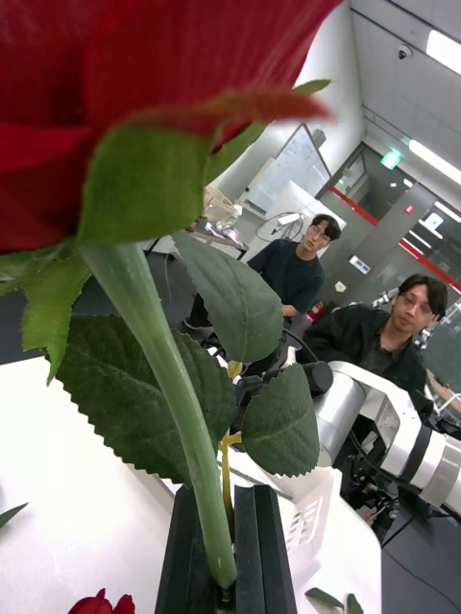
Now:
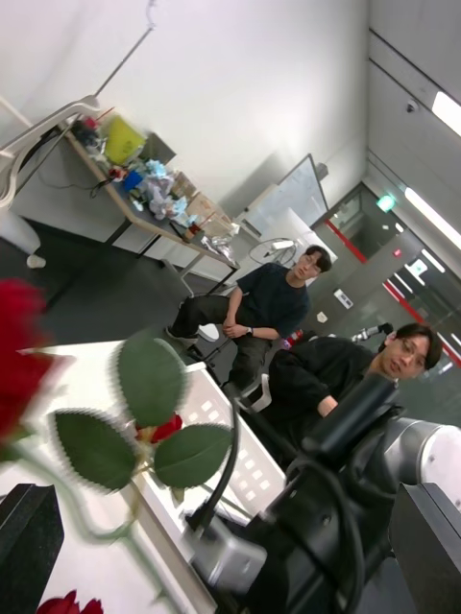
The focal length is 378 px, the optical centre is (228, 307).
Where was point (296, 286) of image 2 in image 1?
[307, 259]
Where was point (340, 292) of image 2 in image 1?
[355, 258]
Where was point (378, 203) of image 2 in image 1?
[383, 161]
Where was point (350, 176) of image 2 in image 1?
[349, 137]
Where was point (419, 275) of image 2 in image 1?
[435, 229]
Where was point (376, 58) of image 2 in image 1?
[359, 7]
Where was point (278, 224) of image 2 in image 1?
[281, 199]
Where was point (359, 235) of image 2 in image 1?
[367, 197]
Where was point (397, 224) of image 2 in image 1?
[405, 179]
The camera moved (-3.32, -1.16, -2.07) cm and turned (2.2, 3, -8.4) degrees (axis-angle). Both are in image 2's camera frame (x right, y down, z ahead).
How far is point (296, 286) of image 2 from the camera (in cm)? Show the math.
In image 1: (307, 259)
Lens distortion: small
Without the rotation = (307, 259) rotated by (-2.2, -3, 8.4) degrees = (291, 284)
Disparity in x = 291 - 296 = -5 px, too small to triangulate
Depth ~ 251.5 cm
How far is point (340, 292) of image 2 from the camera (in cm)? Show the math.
In image 1: (355, 258)
Lens distortion: small
Without the rotation = (355, 258) rotated by (-2.2, -3, 8.4) degrees = (338, 291)
Disparity in x = 338 - 340 = -2 px, too small to triangulate
Depth ~ 515.1 cm
